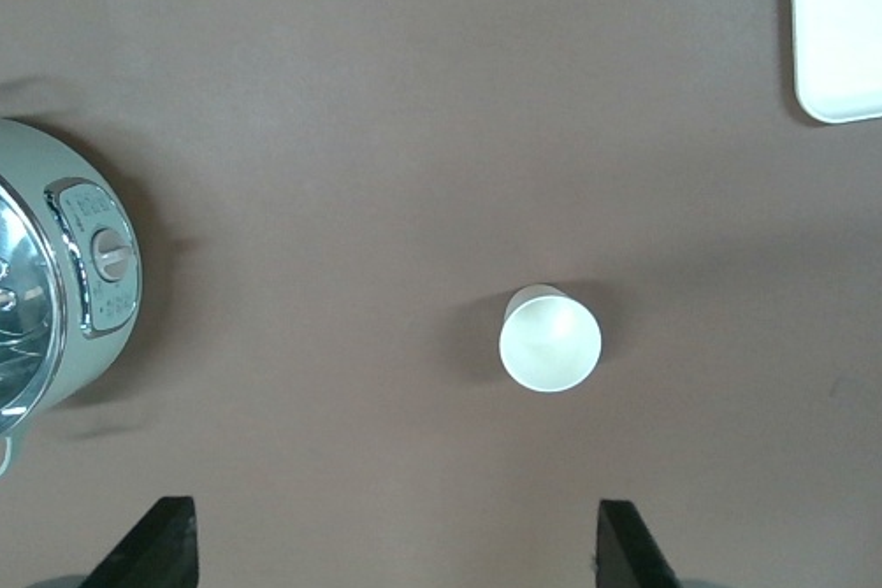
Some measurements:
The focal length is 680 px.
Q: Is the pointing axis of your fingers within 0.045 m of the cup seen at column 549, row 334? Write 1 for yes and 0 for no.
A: 0
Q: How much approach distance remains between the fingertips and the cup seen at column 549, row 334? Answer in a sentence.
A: The remaining forward travel before the fingers are even with the cup seen at column 549, row 334 is 0.347 m.
